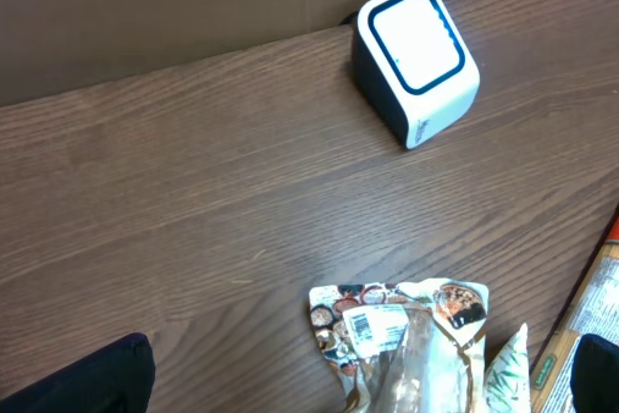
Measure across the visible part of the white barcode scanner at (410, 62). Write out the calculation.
True size ≈ 10.3 cm
Endpoints: (363, 91), (458, 34)
Size in pixels = √((458 − 363)² + (91 − 34)²) = 111 px
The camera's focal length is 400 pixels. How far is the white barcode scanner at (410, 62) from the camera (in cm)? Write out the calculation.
Distance = focal length × true size / size in pixels = 400 × 10.3 / 111 = 37.1 cm
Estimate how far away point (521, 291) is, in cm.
37.7
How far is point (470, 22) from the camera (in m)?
0.46
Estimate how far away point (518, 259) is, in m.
0.39
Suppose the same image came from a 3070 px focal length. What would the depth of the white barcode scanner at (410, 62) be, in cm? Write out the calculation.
Distance = focal length × true size / size in pixels = 3070 × 10.3 / 111 = 284.9 cm
